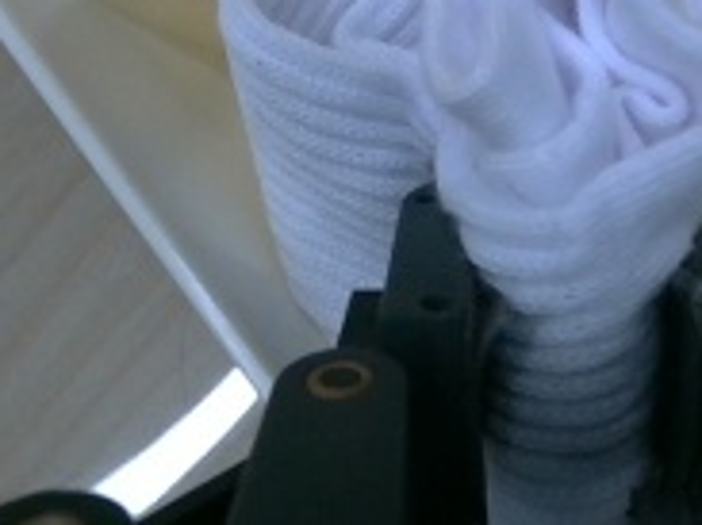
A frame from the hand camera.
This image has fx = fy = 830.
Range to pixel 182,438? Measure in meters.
Approx. 0.186 meters
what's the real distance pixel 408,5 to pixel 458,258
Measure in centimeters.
Approx. 2.8 centimeters
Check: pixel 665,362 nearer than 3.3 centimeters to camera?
Nope
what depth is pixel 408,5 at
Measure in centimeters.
Approx. 8.7 centimeters
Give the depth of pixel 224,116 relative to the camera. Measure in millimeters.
Approx. 150 millimeters
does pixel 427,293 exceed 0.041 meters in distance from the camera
Yep
